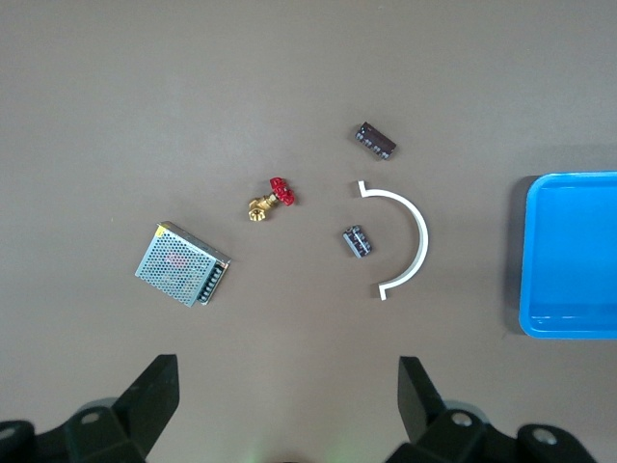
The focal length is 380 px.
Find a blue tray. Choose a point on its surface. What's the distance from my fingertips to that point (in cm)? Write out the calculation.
Where the fingertips would meet: pixel (288, 376), depth: about 16.4 cm
Blue tray: pixel (569, 285), depth: about 61.0 cm
Forward = object depth - fingertip depth = 61.0 - 16.4 = 44.6 cm
Right of the fingertips: about 43.5 cm
Down from the fingertips: about 1.9 cm
Straight-line distance = sqrt(forward^2 + right^2 + down^2) = sqrt(44.6^2 + 43.5^2 + 1.9^2) = 62.3 cm
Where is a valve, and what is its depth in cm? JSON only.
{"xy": [281, 193], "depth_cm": 57.3}
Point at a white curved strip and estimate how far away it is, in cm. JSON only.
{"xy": [422, 246], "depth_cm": 59.7}
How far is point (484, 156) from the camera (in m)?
0.59
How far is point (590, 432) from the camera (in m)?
0.65
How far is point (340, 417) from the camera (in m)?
0.68
